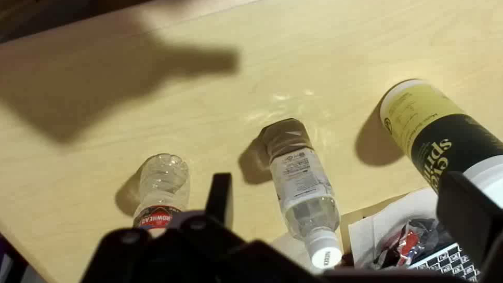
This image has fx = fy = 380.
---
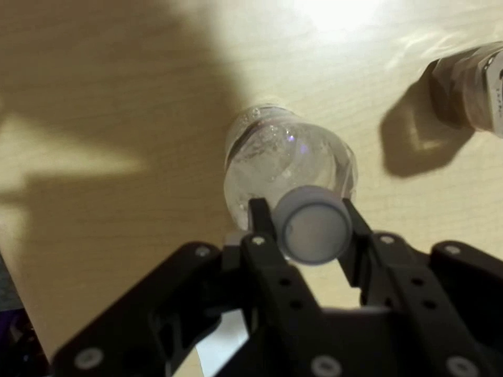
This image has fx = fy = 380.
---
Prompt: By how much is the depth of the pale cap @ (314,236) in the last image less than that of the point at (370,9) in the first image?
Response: 30.0 centimeters

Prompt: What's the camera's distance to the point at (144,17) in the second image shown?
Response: 30.0 centimeters

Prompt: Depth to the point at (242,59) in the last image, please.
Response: 31.3 centimeters

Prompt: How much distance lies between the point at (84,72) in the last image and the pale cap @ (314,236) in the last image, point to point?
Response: 25.1 centimeters

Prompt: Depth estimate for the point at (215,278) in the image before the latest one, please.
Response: 9.8 centimeters

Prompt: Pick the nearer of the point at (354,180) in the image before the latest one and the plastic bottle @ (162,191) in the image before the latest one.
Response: the plastic bottle @ (162,191) in the image before the latest one

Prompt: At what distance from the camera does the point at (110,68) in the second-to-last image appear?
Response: 45.4 centimeters

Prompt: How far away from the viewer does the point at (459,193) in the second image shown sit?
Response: 35.5 centimeters

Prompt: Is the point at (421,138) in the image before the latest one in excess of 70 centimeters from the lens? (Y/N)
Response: N

